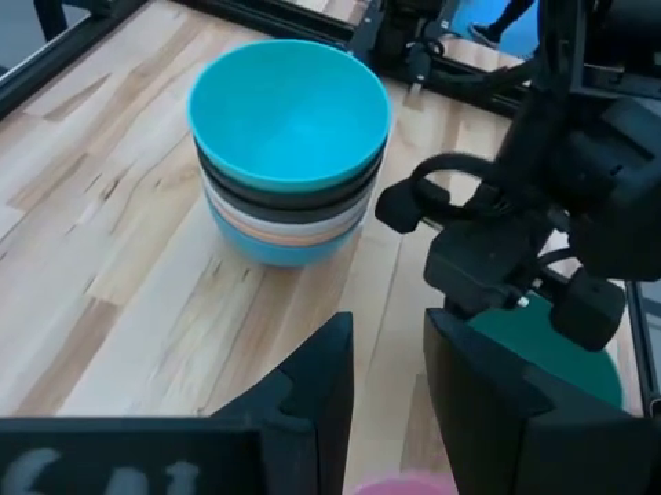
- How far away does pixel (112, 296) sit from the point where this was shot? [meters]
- Depth: 0.396 meters.
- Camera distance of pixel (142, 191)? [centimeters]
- It's 46.7 centimeters away.
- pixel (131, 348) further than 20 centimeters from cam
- yes
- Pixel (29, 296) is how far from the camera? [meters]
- I'd say 0.383 meters.
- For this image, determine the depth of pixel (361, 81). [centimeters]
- 35.2 centimeters from the camera.
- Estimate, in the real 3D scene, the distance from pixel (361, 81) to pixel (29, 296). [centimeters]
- 33.0 centimeters or so.
